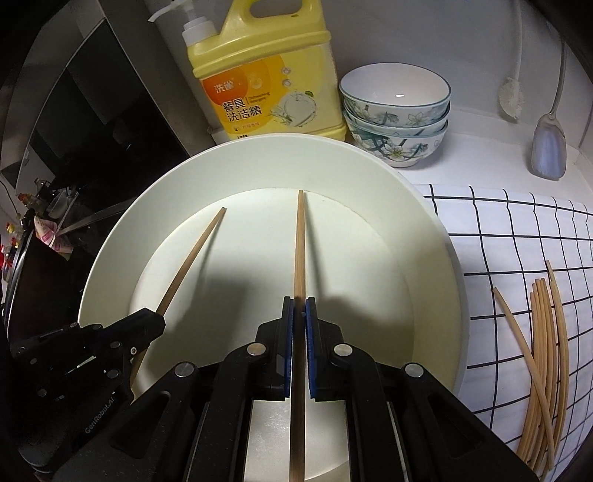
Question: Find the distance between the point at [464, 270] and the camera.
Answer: 0.16 metres

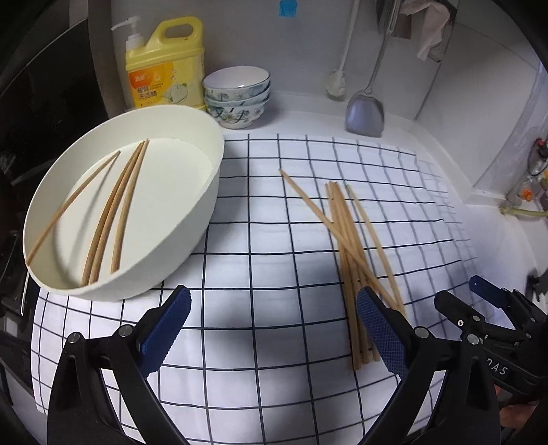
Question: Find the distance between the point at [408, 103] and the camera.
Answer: 0.41 metres

